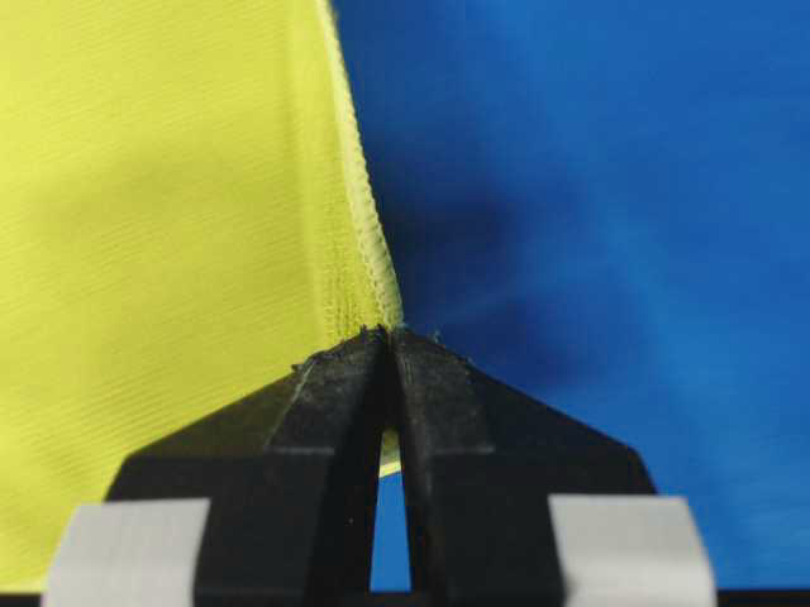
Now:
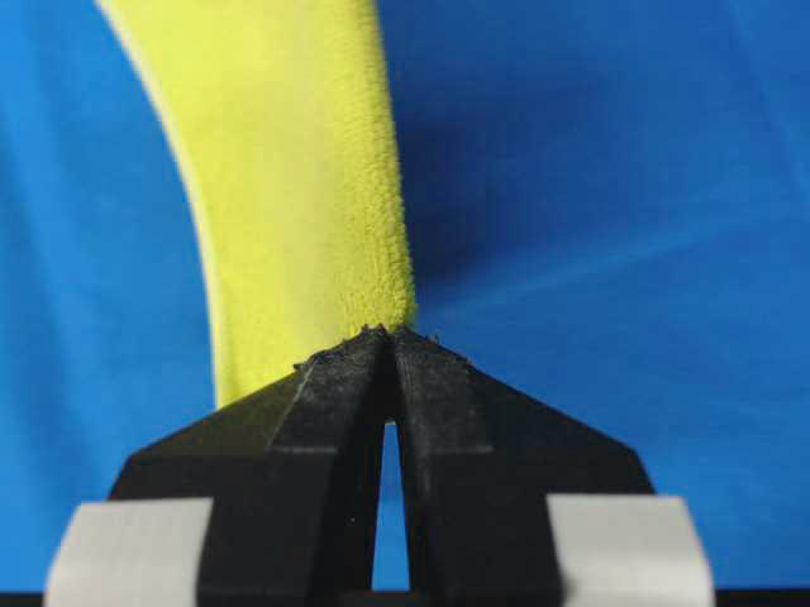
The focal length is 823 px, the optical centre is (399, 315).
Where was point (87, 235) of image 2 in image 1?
out of view
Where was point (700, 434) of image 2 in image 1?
hidden
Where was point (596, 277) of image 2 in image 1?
hidden
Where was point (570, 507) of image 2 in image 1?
on the gripper
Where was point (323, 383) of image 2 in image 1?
on the gripper
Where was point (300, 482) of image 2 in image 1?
on the gripper
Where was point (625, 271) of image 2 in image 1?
hidden
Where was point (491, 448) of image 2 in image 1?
on the gripper
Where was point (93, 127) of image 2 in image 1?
out of view
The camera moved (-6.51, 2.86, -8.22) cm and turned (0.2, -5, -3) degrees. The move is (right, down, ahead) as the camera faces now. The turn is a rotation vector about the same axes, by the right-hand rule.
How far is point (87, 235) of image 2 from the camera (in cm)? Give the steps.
Match in image 1: out of view, so can't triangulate
Depth by eye ≈ 31.3 cm
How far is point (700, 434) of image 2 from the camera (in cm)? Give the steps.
Match in image 1: hidden, so can't triangulate
Depth by eye ≈ 28.8 cm
